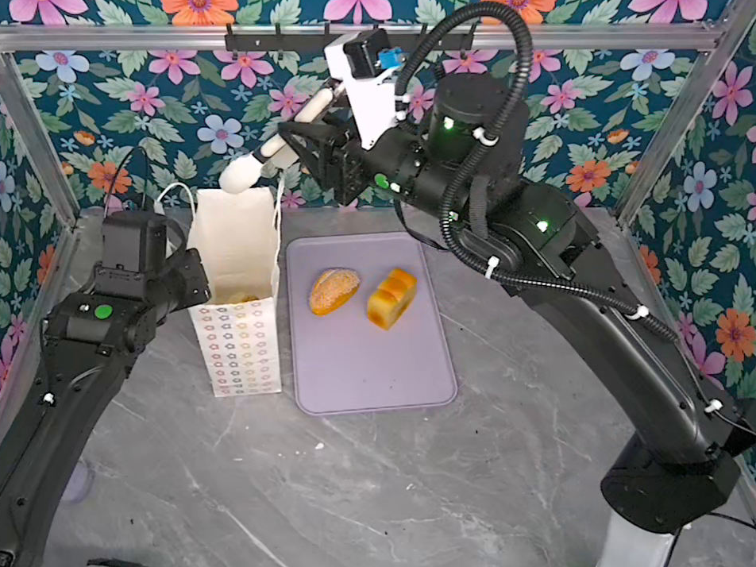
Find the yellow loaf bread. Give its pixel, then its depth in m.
(388, 305), 1.001 m
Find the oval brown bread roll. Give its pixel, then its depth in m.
(331, 289), 1.038 m
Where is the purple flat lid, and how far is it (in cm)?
(81, 482), 85.7 cm
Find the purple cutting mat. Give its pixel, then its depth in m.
(341, 361), 0.998 m
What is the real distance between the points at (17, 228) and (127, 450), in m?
0.48
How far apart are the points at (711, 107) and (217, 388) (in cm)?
96.9
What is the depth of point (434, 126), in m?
0.45
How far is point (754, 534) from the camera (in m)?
0.84
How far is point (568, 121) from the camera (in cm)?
110.2
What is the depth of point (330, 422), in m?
0.94
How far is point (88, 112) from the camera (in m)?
1.08
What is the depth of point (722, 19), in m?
0.93
